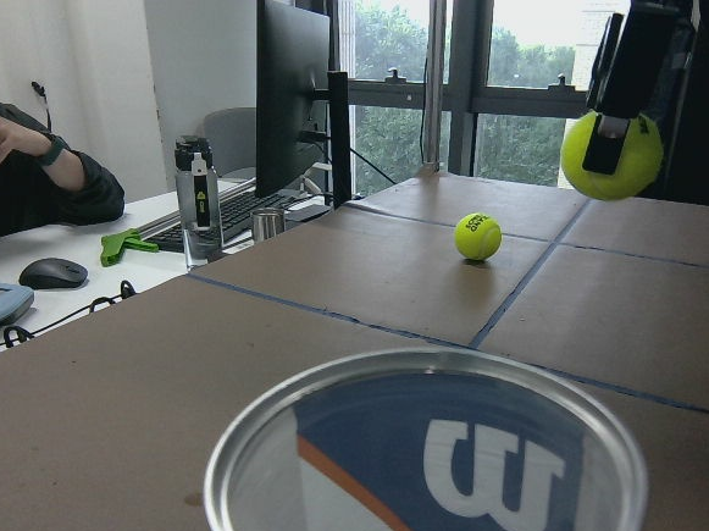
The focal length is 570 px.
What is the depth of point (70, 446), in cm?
42.9
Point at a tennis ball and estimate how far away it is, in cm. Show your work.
Position in the image: (476, 232)
Endpoints: (454, 236), (500, 236)
Size in the image = 500 - 454 = 46 px
True size ~ 6.4 cm
Depth = focal length * true size / size in the image = 570 * 6.4 / 46 = 79.3 cm
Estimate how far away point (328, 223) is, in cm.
97.6
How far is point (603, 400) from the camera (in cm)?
49.6
